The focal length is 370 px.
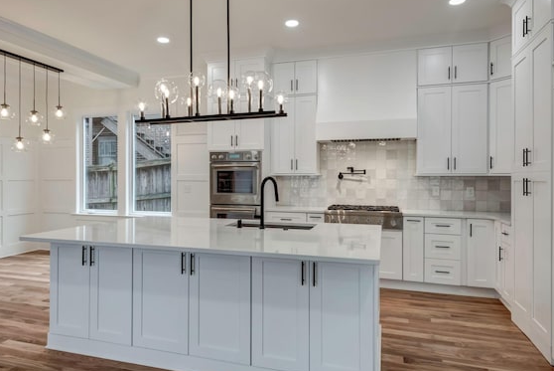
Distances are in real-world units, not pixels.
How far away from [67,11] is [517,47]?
421 centimetres

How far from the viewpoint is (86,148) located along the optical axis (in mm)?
6468

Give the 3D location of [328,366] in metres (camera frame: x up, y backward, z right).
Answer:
(-1.07, -2.23, 0.30)

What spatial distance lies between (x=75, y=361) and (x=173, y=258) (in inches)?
42.5

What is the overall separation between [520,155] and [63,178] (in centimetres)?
668

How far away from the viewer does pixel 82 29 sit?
4021 millimetres

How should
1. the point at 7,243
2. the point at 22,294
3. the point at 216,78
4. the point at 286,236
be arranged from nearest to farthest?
1. the point at 286,236
2. the point at 22,294
3. the point at 216,78
4. the point at 7,243

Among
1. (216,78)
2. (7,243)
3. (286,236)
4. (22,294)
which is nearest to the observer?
(286,236)

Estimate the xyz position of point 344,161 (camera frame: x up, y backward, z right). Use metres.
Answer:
(0.32, -5.05, 0.90)

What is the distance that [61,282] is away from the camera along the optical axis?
278cm

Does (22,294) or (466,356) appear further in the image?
(22,294)

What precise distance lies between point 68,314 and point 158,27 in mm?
3012

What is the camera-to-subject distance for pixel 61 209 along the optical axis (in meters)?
6.47

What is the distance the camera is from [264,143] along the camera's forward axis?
4.81 m

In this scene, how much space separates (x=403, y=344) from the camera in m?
2.99

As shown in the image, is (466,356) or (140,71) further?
(140,71)

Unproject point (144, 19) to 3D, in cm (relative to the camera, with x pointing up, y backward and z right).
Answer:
(173, -383, -139)

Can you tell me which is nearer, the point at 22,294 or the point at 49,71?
the point at 22,294

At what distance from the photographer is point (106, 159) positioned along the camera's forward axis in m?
6.31

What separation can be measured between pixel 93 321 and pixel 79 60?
3566 mm

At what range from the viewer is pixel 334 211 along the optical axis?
14.7 feet

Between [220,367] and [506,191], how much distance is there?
154 inches

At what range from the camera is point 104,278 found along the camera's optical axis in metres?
2.68
